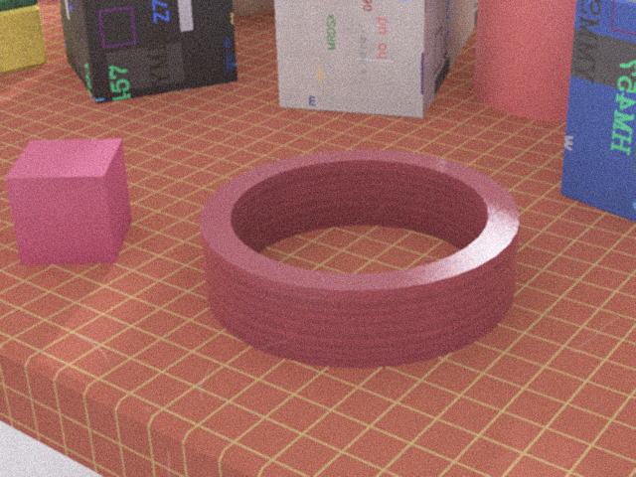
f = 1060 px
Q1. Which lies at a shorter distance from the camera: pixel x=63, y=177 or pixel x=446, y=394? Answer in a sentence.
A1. Comparing pixel x=63, y=177 and pixel x=446, y=394, the smaller distance from the camera belongs to pixel x=446, y=394.

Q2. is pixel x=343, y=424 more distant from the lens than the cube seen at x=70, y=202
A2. no

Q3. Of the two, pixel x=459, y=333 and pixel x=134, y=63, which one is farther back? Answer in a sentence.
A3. When pixel x=459, y=333 and pixel x=134, y=63 are compared by camera distance, the farther is pixel x=134, y=63.

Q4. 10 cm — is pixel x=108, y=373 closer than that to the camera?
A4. no

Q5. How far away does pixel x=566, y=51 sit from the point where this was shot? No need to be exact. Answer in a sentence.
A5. The camera sees pixel x=566, y=51 at a depth of 42 cm.

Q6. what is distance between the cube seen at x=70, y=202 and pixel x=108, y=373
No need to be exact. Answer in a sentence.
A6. The cube seen at x=70, y=202 and pixel x=108, y=373 sit about 7 cm from each other.

